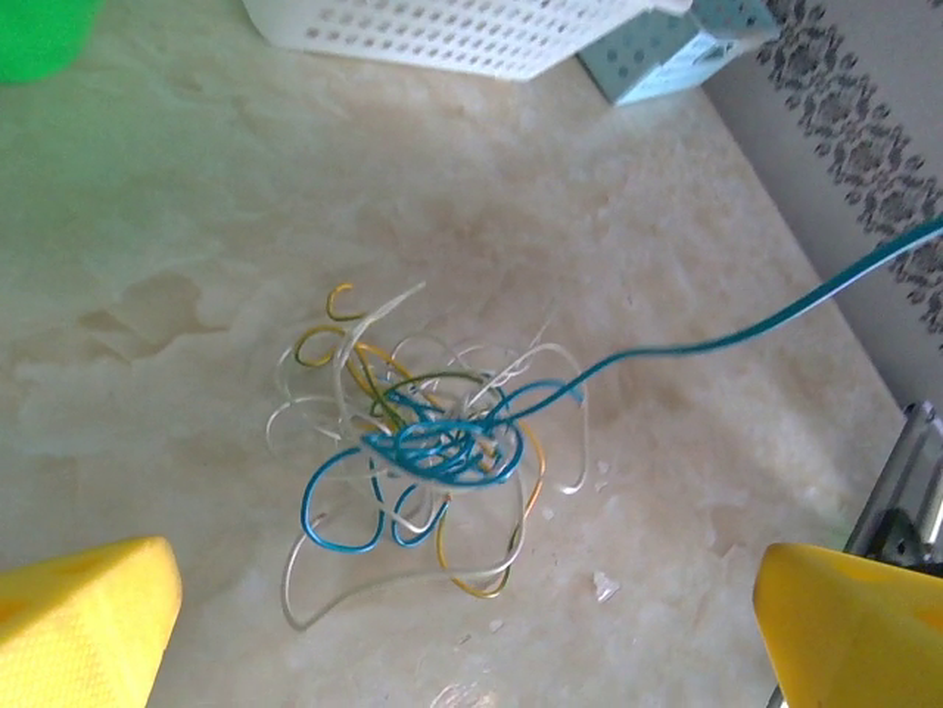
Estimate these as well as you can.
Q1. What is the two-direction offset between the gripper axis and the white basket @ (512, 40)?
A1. 2.5 centimeters right, then 9.0 centimeters up.

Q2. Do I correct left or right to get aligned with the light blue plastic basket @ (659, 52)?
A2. Right.

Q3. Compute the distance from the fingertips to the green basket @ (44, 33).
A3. 20.5 centimeters.

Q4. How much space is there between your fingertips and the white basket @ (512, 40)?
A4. 30.8 centimeters.

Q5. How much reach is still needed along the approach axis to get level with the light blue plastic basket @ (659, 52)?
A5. 39.8 centimeters.

